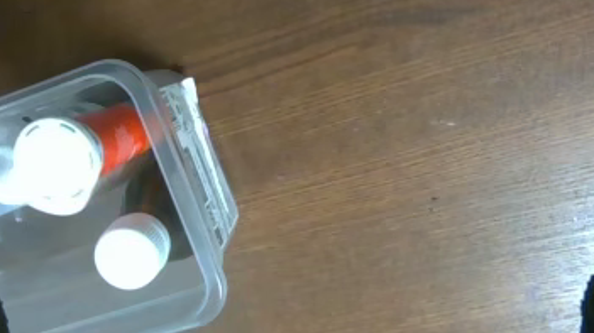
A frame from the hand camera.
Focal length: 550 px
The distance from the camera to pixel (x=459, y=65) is 31.9 cm.
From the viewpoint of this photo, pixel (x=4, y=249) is 38.1 cm away.
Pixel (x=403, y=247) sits 35.2 cm from the camera.
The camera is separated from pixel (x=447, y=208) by 34.3 cm.
